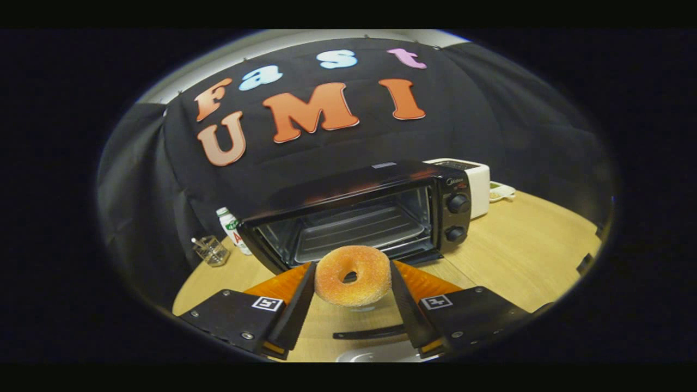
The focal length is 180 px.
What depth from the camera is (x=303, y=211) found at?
215 millimetres

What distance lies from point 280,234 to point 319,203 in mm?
150

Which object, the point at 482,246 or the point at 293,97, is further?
the point at 293,97

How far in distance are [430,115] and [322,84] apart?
0.501 metres

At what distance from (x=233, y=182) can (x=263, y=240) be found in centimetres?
63.9

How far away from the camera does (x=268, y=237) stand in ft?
0.843

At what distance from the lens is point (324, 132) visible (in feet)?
2.134

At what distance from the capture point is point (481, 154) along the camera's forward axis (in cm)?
73.4

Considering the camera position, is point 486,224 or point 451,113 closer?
point 486,224

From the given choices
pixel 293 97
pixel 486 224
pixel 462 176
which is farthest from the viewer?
pixel 293 97

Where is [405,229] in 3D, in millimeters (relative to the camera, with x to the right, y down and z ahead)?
(93, 61, 300)

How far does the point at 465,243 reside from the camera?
29.5 centimetres

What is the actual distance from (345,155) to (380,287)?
25.39 inches

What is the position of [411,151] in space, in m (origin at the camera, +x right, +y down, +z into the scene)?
(0.254, -0.244, 0.715)

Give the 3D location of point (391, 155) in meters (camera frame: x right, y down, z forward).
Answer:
(0.160, -0.213, 0.715)

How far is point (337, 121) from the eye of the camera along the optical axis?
63.8cm

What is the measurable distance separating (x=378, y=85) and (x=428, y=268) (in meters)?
0.769

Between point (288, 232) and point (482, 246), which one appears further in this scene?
point (288, 232)

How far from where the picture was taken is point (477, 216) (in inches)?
14.49

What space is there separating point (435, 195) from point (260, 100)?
77.6 centimetres

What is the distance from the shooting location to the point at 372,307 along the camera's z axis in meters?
0.215

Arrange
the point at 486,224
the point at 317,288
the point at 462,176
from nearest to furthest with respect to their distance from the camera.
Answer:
1. the point at 317,288
2. the point at 462,176
3. the point at 486,224

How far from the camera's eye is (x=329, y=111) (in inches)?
24.24
